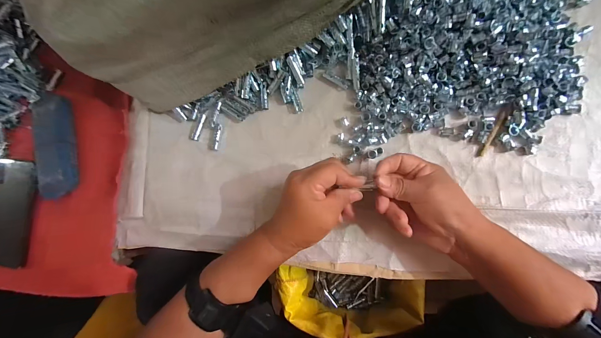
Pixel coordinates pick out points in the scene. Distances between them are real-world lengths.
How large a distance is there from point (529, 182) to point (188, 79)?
440 mm

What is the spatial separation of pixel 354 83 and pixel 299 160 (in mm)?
125

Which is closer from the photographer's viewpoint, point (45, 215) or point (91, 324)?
point (45, 215)

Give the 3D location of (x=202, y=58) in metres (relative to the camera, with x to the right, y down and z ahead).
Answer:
(-0.121, -0.136, 0.315)

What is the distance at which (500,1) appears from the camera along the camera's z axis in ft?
0.925

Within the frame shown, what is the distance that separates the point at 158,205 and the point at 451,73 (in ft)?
1.429

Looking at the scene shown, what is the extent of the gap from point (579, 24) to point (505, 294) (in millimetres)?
323

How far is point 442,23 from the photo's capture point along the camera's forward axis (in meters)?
0.285

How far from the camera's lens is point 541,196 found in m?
0.299

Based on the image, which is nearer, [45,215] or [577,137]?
[577,137]

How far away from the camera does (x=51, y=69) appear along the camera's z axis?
41.4 centimetres

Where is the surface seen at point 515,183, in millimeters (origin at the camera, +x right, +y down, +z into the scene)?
(256, 17, 306)

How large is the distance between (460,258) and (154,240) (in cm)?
40.8

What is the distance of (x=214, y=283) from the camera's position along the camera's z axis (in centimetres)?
28.4

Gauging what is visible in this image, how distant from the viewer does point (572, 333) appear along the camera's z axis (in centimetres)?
22.9

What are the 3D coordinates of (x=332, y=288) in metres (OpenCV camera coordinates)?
(0.063, 0.237, 0.507)

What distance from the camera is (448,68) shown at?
1.017ft

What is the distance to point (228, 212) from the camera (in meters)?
0.357

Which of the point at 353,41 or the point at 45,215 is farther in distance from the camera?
the point at 45,215

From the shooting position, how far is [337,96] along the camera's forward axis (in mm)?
352

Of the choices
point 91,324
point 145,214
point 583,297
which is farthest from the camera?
point 91,324

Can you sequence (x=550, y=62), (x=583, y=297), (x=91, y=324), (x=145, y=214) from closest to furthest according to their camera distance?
(x=583, y=297) → (x=550, y=62) → (x=145, y=214) → (x=91, y=324)

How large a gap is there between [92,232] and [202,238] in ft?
0.506
